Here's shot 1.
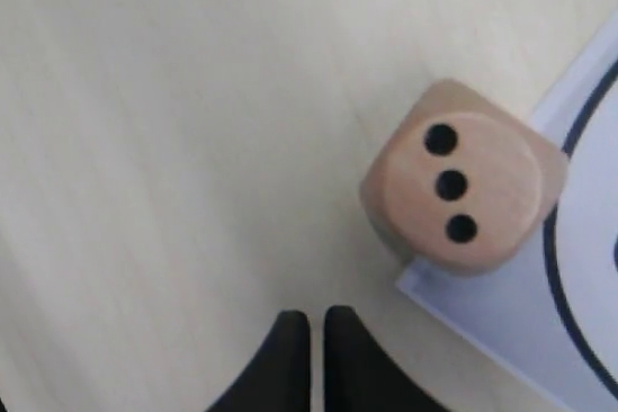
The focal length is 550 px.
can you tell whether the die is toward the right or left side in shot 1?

right

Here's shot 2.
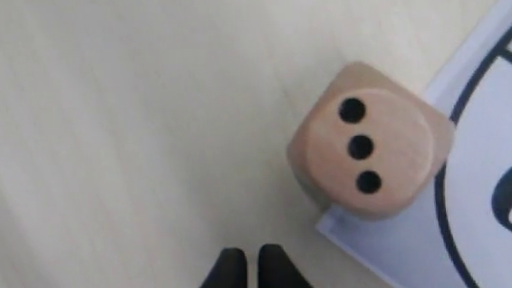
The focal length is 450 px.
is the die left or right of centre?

right

